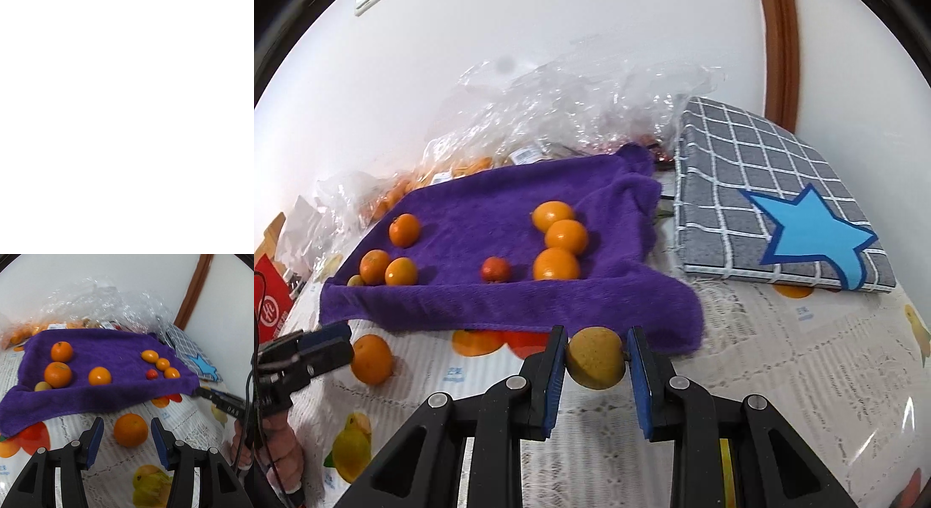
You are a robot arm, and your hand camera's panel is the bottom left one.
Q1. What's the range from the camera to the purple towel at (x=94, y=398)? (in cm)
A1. 13.5 cm

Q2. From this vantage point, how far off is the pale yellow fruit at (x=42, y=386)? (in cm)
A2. 12.4 cm

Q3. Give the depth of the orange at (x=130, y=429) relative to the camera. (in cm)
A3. 11.4 cm

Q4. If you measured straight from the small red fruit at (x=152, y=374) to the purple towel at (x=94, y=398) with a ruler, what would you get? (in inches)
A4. 5.0 in

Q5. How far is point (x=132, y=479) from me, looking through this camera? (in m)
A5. 0.095 m

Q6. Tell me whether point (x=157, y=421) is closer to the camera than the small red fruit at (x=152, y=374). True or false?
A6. true

